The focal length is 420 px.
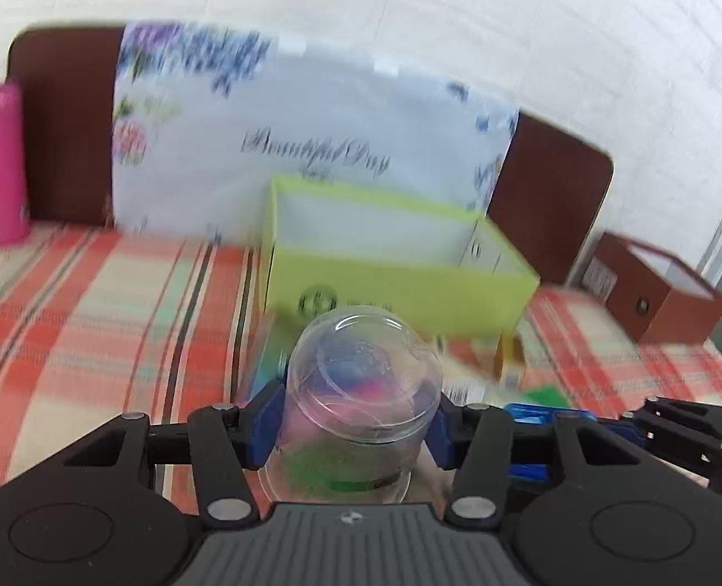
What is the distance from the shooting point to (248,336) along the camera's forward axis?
1.202 ft

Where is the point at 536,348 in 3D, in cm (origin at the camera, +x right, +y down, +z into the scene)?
(21.7, 6.9, 47.6)

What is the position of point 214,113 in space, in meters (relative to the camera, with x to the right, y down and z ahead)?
(-0.161, -0.198, 0.406)

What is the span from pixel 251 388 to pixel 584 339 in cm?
46.0

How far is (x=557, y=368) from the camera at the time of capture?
456 millimetres

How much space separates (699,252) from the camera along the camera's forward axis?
29.37 inches

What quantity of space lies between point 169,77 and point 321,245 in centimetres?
27.6

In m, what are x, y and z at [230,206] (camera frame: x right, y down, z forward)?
(-0.157, -0.105, 0.476)

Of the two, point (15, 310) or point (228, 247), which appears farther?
point (228, 247)

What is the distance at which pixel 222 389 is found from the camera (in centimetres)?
31.1

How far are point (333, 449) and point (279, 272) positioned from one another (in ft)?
0.809

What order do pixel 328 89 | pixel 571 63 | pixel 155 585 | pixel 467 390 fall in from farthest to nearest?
1. pixel 571 63
2. pixel 328 89
3. pixel 467 390
4. pixel 155 585

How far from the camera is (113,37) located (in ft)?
1.082

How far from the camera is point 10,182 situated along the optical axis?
1.105 ft

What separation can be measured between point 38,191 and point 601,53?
80.2cm

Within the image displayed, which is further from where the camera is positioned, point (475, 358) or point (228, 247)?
point (228, 247)

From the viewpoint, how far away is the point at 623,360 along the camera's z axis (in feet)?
1.651

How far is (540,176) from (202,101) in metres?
0.451

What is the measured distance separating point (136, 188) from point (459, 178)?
40.4cm

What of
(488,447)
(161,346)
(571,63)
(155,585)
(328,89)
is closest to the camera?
(155,585)

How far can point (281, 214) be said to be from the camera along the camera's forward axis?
48.3cm

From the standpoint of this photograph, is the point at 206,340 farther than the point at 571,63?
No

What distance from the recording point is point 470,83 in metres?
0.464
